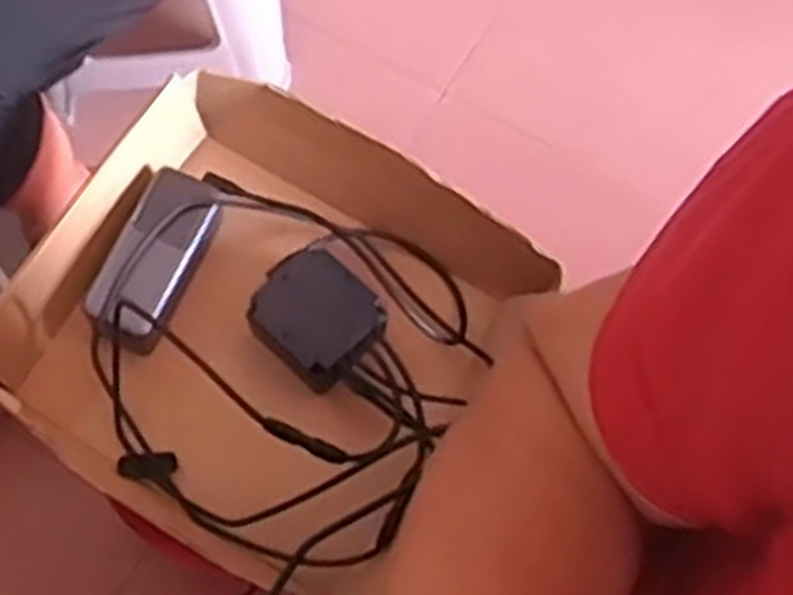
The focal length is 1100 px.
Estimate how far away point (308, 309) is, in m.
0.776
